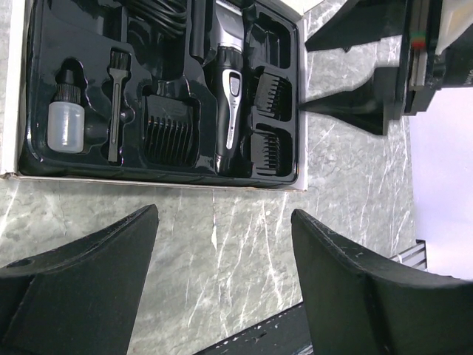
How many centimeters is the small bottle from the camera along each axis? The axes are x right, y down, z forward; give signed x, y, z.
(-10.8, -3.9, 18.4)

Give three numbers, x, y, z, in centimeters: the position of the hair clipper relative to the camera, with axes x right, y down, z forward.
(-0.8, -9.5, 27.6)

